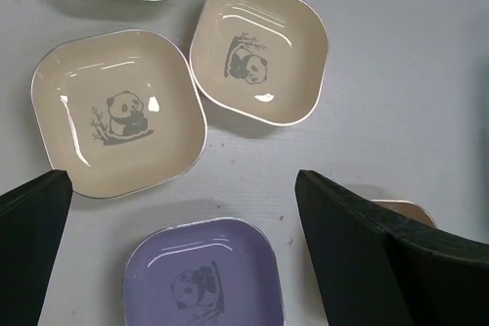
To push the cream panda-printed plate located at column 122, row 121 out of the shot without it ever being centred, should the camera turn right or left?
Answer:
right
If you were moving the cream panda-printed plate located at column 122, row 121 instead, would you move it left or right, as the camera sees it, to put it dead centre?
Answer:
right
